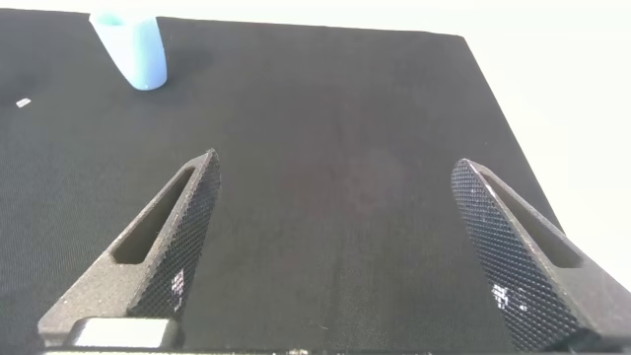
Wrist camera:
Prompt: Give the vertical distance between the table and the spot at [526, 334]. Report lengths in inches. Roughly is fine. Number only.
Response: 8

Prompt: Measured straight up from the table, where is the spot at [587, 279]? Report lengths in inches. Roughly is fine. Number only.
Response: 9

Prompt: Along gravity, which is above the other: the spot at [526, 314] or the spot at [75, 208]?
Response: spot at [526, 314]

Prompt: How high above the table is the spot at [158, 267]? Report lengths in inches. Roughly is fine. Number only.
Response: 8

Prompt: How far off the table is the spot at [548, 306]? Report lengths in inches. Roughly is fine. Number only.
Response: 8

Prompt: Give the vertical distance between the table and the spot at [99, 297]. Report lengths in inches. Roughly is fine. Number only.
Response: 8

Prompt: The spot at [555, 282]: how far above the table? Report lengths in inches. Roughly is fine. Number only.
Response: 9

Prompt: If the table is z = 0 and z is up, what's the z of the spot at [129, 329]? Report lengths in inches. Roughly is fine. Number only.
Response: 9

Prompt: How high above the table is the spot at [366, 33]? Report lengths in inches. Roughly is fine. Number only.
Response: 0

